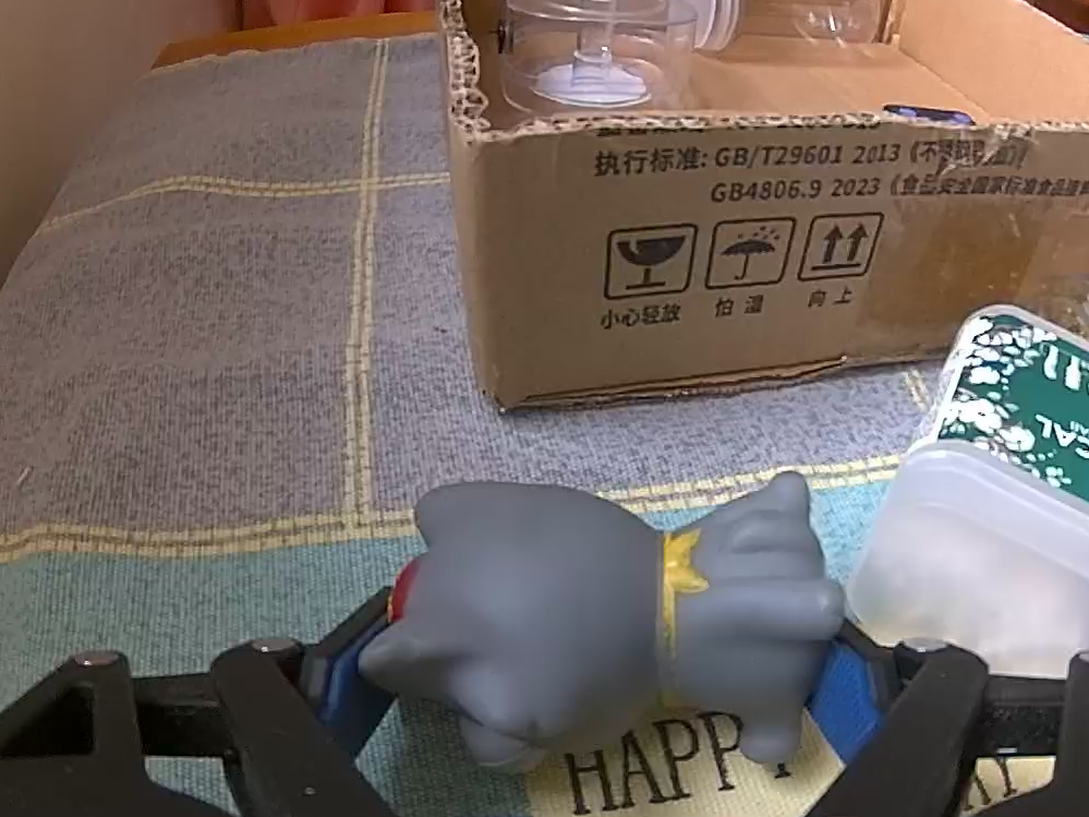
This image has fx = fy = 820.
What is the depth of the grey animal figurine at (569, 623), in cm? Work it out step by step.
Actual span: about 6.7 cm
Edges: (385, 628), (842, 616)
Apparent span = sqrt((842 - 385)^2 + (628 - 616)^2) = 457 px
Distance from the camera = focal length * actual span / apparent span = 820 * 6.7 / 457 = 12.0 cm
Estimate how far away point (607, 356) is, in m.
0.195
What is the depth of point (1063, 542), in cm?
13.2
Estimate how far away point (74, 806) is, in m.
0.055
